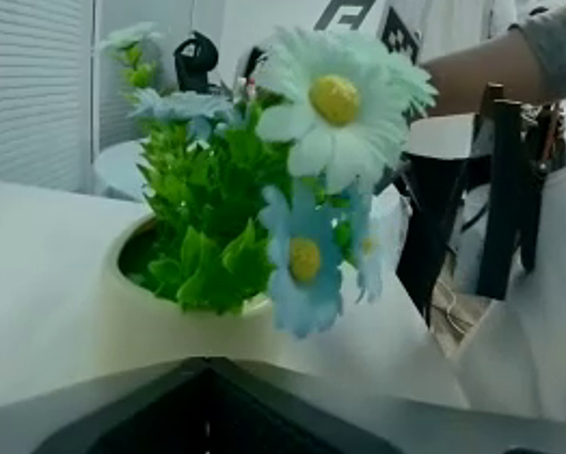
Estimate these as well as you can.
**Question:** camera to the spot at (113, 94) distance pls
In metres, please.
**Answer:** Around 0.925 metres.

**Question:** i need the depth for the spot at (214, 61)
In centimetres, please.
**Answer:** Around 145.8 centimetres.

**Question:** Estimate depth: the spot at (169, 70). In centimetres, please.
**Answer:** Around 142.2 centimetres.

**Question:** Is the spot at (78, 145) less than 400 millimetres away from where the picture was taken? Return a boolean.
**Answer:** False

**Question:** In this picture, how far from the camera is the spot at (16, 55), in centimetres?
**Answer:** Around 46.8 centimetres.

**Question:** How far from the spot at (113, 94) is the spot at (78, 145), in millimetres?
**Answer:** Around 258 millimetres.

